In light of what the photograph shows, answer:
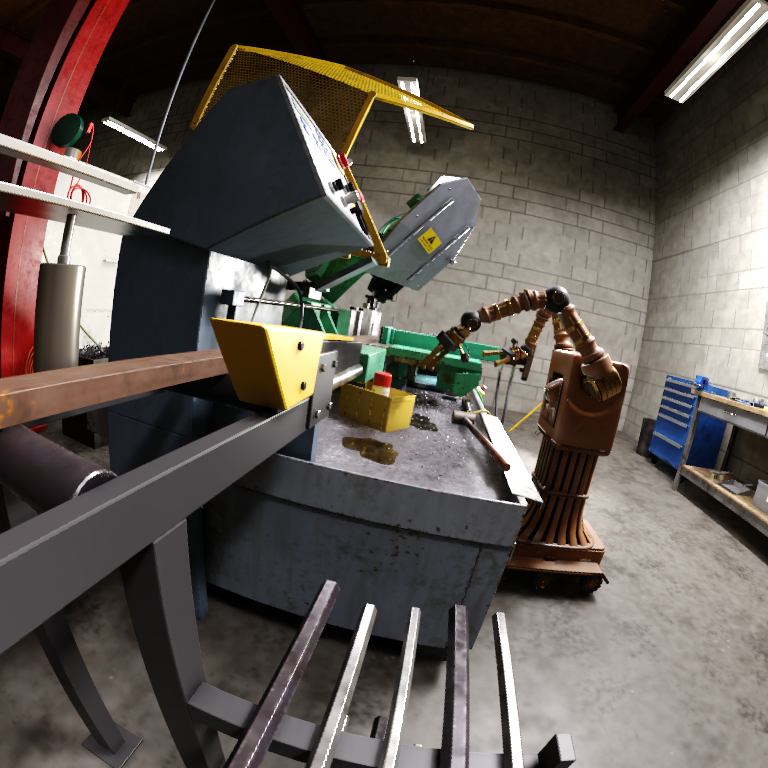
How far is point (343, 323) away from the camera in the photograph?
1.752 metres

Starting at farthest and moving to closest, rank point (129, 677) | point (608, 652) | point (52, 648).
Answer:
point (608, 652), point (129, 677), point (52, 648)

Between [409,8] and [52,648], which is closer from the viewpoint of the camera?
[52,648]

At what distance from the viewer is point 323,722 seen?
30.5 cm

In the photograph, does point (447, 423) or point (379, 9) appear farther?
point (379, 9)

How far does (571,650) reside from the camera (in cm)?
100.1

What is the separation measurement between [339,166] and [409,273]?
3.111ft

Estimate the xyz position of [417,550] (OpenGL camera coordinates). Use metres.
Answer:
(0.078, -0.388, -0.852)

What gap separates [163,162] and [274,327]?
7.751m

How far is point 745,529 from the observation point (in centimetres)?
190.8

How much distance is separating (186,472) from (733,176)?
202.78 inches

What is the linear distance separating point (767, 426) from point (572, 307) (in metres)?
2.078

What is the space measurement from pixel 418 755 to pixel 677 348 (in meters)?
5.150

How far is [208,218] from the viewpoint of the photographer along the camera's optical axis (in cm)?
73.9

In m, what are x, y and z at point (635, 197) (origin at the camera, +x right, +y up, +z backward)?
(3.791, 2.812, -4.572)

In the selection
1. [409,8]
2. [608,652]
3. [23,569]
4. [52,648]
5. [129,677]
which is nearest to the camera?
[23,569]

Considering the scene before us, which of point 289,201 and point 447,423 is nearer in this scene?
point 289,201

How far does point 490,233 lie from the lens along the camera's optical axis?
16.541ft

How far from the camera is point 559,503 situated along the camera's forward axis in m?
1.363

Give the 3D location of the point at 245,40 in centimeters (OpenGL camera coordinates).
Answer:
(-219.9, 545.3, -422.4)

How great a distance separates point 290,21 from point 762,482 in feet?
21.769

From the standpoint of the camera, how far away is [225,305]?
0.887 meters

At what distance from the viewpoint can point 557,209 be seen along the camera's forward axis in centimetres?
482.7
